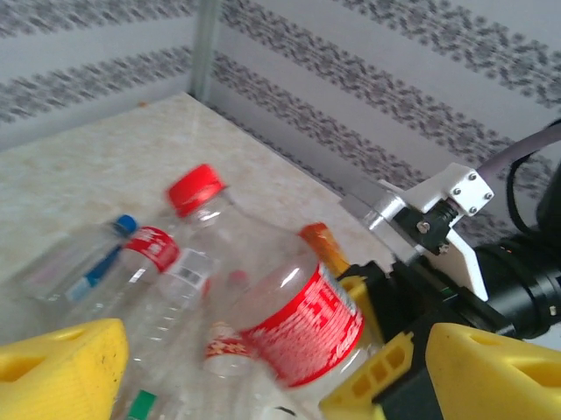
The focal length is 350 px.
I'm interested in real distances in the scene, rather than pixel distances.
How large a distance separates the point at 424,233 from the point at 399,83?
54.1 centimetres

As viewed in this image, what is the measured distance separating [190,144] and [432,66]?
1.545 feet

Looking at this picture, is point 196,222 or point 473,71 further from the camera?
point 473,71

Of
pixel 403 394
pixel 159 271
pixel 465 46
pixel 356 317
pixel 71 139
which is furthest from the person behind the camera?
pixel 71 139

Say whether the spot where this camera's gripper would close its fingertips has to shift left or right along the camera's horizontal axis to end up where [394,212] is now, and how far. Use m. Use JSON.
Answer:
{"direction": "right", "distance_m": 0.057}

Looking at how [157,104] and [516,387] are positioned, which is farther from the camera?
[157,104]

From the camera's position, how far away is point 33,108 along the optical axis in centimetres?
58.0

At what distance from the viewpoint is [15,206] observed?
1.631ft

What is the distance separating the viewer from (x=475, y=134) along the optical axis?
593mm

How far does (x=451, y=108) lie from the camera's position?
1.949 feet

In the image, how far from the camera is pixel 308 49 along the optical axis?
68.3 cm

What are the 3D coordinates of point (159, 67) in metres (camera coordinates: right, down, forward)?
(-0.255, -0.320, 0.755)

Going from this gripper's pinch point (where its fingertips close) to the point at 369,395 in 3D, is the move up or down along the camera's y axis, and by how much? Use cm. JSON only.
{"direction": "down", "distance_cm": 5.5}

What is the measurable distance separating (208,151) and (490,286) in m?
0.601

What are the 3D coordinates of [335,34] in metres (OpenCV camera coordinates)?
(0.113, -0.334, 0.641)

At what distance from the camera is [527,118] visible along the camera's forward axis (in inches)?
21.33

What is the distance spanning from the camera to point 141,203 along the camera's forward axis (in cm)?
56.7

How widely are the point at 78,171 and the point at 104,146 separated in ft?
0.264

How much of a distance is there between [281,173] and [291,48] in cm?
25.6

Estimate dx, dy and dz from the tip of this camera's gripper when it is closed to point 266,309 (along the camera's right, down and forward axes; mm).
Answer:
(-5, 14, 79)

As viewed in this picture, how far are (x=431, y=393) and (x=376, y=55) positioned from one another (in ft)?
1.973

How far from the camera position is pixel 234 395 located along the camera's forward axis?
40.6 centimetres

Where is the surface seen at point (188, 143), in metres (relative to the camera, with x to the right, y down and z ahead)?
(-0.176, -0.141, 0.706)

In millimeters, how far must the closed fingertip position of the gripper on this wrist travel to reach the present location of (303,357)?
90

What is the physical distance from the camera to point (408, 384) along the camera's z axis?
0.514 ft

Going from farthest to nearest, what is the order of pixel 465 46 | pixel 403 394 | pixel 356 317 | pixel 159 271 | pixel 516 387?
pixel 465 46 → pixel 159 271 → pixel 356 317 → pixel 403 394 → pixel 516 387

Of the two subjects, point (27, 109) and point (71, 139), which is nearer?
point (27, 109)
